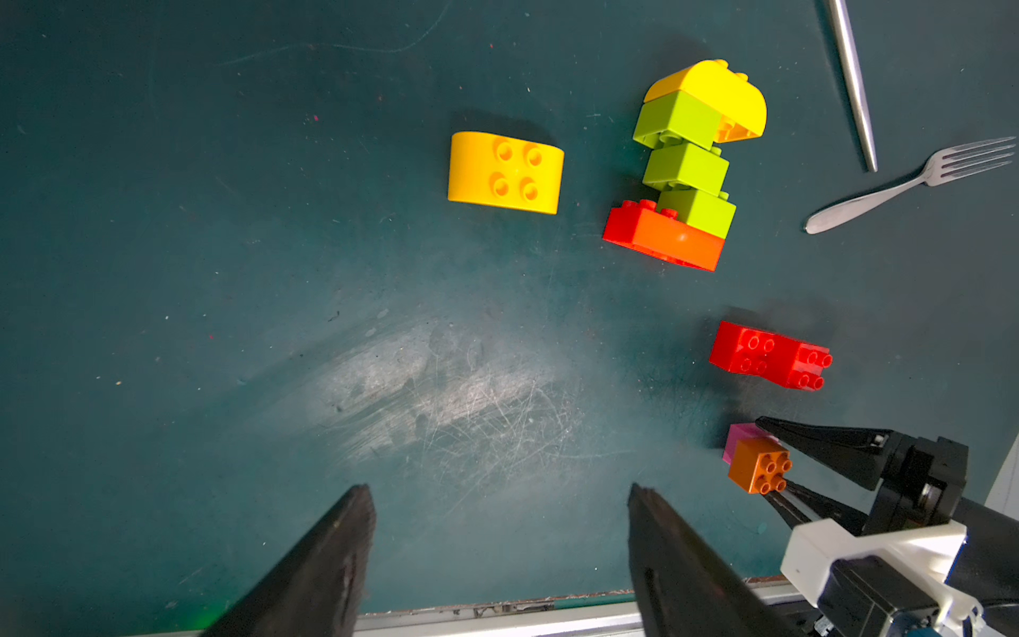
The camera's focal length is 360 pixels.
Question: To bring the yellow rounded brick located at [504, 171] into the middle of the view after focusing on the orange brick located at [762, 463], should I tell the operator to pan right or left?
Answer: left

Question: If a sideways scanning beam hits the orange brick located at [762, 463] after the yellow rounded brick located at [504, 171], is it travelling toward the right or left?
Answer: right

